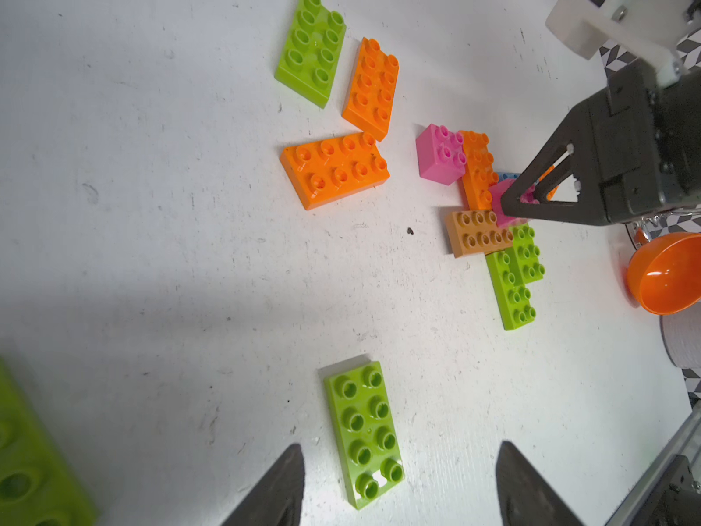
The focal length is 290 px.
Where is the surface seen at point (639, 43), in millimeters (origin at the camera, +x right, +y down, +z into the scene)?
(152, -109, 145)

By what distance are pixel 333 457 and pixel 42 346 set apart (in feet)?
0.414

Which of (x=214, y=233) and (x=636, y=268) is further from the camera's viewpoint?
(x=636, y=268)

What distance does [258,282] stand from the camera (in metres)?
0.157

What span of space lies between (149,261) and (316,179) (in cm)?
8.9

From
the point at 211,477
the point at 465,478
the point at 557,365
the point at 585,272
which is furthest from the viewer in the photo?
the point at 585,272

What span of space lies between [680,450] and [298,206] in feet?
1.917

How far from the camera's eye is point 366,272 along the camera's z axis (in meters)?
0.188

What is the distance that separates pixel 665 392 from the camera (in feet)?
1.209

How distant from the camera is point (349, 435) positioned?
5.86 inches

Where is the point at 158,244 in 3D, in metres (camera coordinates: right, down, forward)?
(-0.084, -0.007, 0.143)

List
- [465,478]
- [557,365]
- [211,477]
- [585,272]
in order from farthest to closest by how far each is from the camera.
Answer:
1. [585,272]
2. [557,365]
3. [465,478]
4. [211,477]

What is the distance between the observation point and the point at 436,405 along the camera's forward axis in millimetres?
187

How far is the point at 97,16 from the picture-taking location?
0.513 feet

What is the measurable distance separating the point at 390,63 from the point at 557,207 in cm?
15.4

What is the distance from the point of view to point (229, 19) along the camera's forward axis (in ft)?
0.613

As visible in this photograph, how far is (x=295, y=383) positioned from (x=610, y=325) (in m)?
0.395

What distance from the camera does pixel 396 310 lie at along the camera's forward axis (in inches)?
7.54

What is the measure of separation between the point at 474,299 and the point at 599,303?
229mm

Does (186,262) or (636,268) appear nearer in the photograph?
(186,262)

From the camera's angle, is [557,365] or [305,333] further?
[557,365]

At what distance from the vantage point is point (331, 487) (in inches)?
5.80

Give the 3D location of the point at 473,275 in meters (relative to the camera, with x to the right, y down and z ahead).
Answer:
(0.103, 0.010, 0.233)
